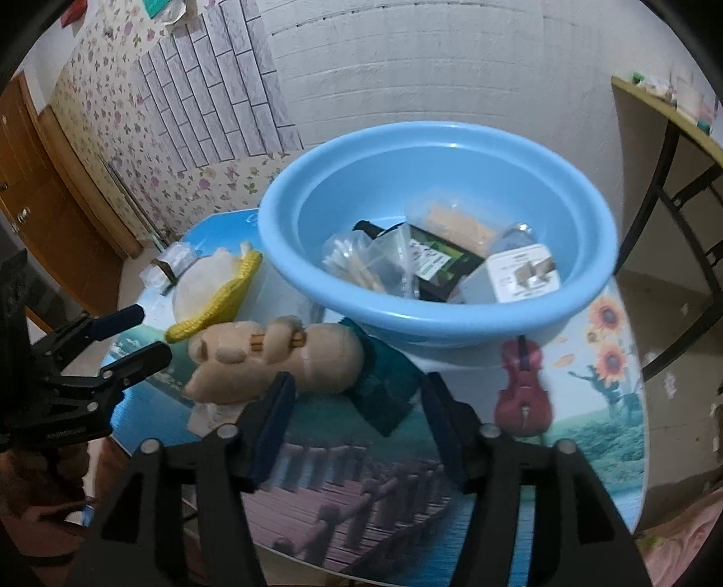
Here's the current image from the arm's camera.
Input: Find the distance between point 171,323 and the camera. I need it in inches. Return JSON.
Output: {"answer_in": 10.4}
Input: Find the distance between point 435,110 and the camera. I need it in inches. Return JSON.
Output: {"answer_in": 22.0}
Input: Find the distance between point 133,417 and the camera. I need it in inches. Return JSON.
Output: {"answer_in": 7.7}
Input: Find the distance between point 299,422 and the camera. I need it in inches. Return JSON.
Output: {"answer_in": 7.0}
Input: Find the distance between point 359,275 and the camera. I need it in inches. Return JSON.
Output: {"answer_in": 7.6}
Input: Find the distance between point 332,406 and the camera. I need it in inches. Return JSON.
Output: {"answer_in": 7.1}
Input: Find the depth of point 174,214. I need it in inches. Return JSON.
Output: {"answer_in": 47.0}
